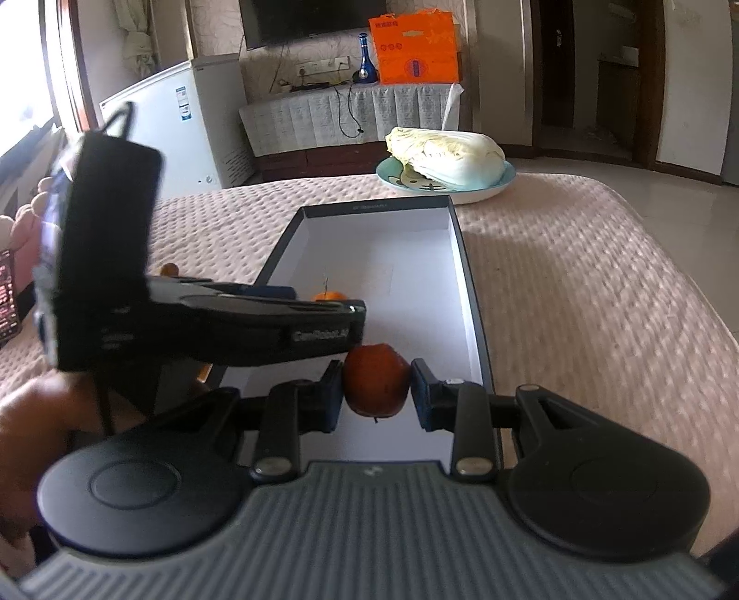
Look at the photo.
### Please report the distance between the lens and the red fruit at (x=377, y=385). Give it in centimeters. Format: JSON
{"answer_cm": 11.4}

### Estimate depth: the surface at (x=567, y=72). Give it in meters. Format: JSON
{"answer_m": 2.353}

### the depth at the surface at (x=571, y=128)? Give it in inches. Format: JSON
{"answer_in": 100.3}

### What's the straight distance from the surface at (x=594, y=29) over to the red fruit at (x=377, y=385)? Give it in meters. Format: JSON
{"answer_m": 3.672}

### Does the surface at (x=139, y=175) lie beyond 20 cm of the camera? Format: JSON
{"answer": false}

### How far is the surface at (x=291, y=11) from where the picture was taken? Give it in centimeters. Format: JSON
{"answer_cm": 153.5}

